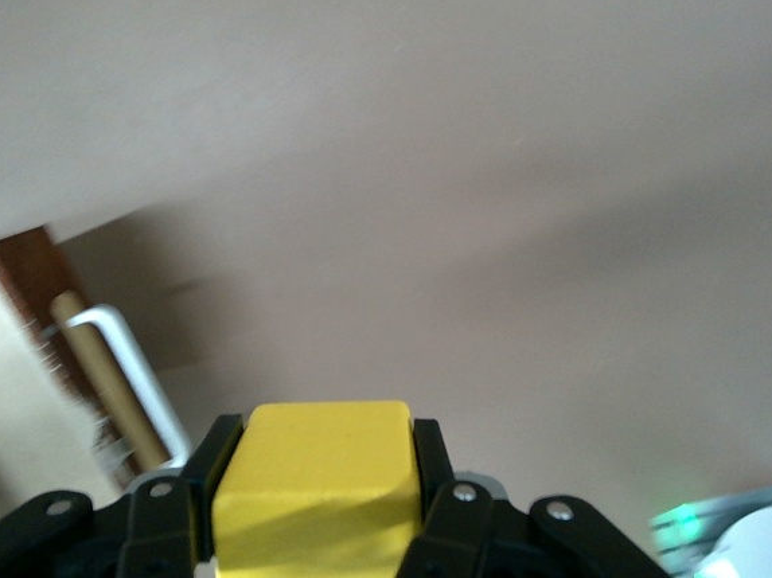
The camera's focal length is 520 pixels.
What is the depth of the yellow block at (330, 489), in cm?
12.0
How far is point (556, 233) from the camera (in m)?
0.52
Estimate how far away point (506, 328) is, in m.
0.55
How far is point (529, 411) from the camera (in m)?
0.58
